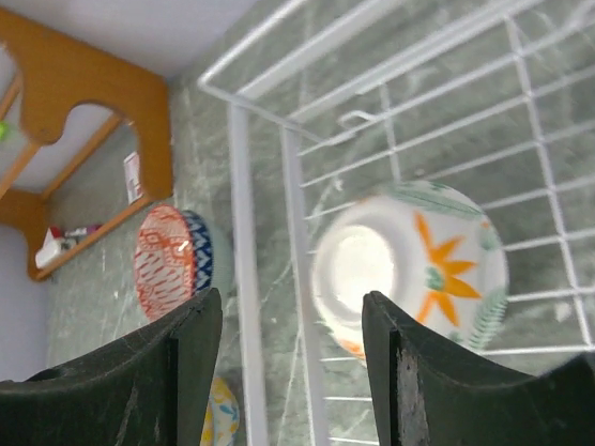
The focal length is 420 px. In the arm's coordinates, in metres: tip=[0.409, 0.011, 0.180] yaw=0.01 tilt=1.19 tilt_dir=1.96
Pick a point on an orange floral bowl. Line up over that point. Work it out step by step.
Orange floral bowl: pixel (417, 243)
Where the gripper would land: (405, 299)
Error right in the image ≈ 0.004 m
Error up in the image ≈ 0.028 m
Image right, in the arm's axes = (cos(yaw), sin(yaw)) = (cos(0.01), sin(0.01)) = (1.000, 0.010)
Image up, in the arm's axes = (-sin(yaw), cos(yaw)) = (-0.010, 1.000)
Move = error right × image right + error up × image up = 0.004 × (1.000, 0.010) + 0.028 × (-0.010, 1.000) = (0.004, 0.028) m
New position = tip + move = (0.409, 0.011) + (0.004, 0.028) = (0.413, 0.039) m
Distance to move = √(0.004² + 0.028²) = 0.028 m
Lined up before the move (within 0.02 m)? 0.028 ≥ 0.02, so no
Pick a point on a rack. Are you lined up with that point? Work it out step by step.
Rack: pixel (589, 13)
Where the gripper would land: (405, 299)
Error right in the image ≈ 0.074 m
Error up in the image ≈ 0.171 m
Image right, in the arm's axes = (cos(yaw), sin(yaw)) = (cos(0.01), sin(0.01)) = (1.000, 0.010)
Image up, in the arm's axes = (-sin(yaw), cos(yaw)) = (-0.010, 1.000)
Move = error right × image right + error up × image up = 0.074 × (1.000, 0.010) + 0.171 × (-0.010, 1.000) = (0.072, 0.172) m
New position = tip + move = (0.409, 0.011) + (0.072, 0.172) = (0.481, 0.183) m
Distance to move = √(0.072² + 0.172²) = 0.186 m
Lined up (within 0.02 m)? 0.186 ≥ 0.02, so no
